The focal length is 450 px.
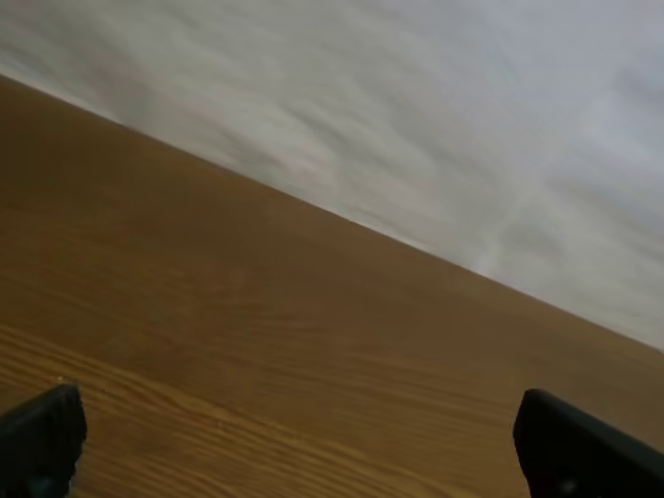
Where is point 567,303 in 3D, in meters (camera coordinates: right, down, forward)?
(0.357, 0.083, 0.711)

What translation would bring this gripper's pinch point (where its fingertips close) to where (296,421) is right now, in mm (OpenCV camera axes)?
(-17, 86, 219)

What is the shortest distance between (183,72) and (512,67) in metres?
0.41

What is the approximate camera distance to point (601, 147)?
1.959 ft

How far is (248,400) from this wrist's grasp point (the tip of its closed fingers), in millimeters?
233

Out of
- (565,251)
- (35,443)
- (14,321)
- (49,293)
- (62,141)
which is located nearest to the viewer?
(35,443)

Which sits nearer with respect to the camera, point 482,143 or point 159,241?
point 159,241

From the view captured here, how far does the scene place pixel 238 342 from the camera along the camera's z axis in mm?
354

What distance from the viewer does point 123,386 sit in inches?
10.89

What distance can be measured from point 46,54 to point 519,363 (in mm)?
702

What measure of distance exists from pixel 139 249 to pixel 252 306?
4.57 inches

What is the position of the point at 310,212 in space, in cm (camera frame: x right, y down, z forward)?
(-3.1, -5.1, 62.3)

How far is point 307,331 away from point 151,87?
398 millimetres

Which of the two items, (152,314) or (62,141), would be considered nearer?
(152,314)

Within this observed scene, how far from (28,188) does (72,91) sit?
249 millimetres

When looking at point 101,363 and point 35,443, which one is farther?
point 101,363

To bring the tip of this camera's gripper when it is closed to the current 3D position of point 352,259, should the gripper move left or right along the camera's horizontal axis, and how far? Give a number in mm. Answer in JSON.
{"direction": "right", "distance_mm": 31}

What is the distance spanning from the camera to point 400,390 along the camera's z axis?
392 millimetres

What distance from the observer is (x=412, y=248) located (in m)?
0.67

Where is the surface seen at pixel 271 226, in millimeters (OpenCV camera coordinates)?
(-74, -28, 539)

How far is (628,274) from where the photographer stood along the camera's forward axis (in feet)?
2.24

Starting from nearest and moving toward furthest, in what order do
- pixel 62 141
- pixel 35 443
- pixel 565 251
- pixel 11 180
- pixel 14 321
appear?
pixel 35 443 → pixel 14 321 → pixel 11 180 → pixel 62 141 → pixel 565 251

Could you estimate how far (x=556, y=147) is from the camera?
598 mm

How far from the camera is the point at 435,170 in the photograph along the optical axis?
24.33 inches

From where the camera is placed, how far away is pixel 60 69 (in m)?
0.57

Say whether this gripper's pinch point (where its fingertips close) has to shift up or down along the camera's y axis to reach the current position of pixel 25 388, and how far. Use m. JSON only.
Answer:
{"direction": "down", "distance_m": 0.046}

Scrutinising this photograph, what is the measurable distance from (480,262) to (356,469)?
448mm
